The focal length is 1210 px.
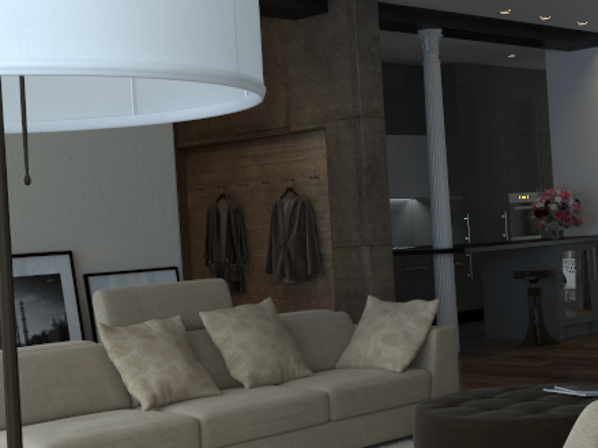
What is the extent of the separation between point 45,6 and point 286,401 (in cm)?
469

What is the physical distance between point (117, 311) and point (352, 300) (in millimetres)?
3705

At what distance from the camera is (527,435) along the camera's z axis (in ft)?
15.9

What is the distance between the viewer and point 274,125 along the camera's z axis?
10.2 m

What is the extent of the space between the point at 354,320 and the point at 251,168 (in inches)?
71.5

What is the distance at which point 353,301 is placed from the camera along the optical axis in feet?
31.4

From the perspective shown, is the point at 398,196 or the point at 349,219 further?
the point at 398,196

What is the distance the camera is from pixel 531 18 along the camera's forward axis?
35.9 feet

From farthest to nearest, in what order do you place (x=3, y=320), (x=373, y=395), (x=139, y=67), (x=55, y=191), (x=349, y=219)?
(x=349, y=219)
(x=55, y=191)
(x=373, y=395)
(x=3, y=320)
(x=139, y=67)

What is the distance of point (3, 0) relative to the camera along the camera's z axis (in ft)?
4.28

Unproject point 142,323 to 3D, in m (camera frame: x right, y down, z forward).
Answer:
(-0.76, 0.49, 6.11)

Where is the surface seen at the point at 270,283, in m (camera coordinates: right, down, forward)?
(-0.24, 0.51, 10.45)

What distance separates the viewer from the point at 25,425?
555cm

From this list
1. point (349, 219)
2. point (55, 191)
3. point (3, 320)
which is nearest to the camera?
point (3, 320)

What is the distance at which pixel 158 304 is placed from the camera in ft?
20.6

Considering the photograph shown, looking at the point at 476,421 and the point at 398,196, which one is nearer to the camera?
the point at 476,421

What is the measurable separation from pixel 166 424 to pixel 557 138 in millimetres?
8176

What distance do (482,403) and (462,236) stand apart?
27.9 feet

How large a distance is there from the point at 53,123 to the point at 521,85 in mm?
12999

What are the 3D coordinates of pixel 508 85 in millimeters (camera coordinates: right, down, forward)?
(2520, -1675, 14357)

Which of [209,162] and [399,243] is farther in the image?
[399,243]

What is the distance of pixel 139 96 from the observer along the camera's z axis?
6.41 ft

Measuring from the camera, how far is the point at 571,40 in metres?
11.9
